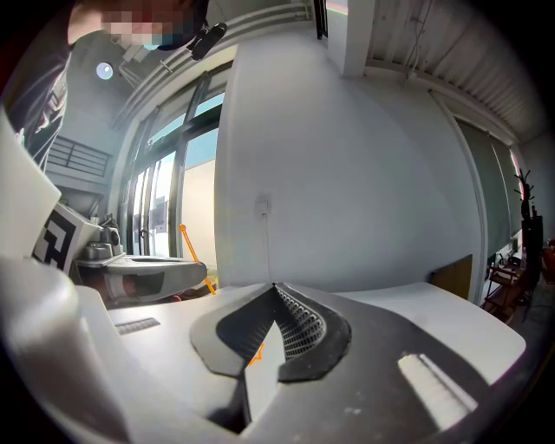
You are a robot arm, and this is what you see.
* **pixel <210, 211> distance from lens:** 1.23m
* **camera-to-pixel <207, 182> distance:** 1.28m
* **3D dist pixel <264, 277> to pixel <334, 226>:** 0.52m
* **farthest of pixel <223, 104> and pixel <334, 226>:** pixel <223, 104>
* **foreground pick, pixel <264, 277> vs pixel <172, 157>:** pixel <264, 277>
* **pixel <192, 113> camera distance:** 1.47m
